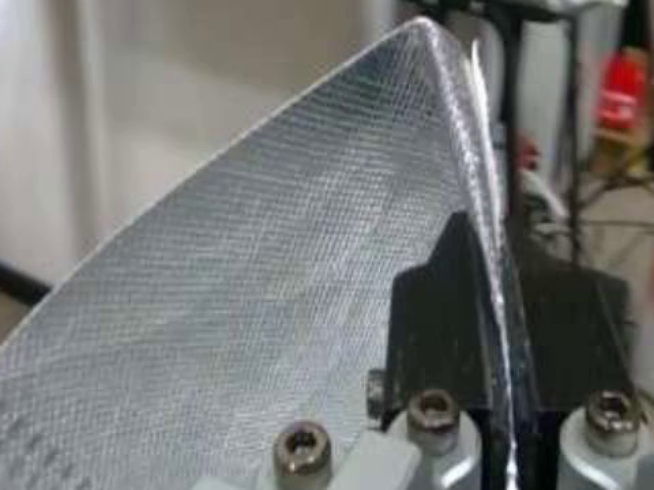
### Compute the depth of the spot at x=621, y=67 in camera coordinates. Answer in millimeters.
2364 millimeters.

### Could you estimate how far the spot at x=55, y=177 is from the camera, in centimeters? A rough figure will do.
134 centimeters.

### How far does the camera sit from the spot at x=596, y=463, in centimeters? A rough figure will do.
9 centimeters.

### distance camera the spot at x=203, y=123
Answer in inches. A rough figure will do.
44 inches.

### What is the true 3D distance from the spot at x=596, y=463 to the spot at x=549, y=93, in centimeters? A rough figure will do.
169 centimeters.

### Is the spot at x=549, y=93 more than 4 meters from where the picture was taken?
Nope.

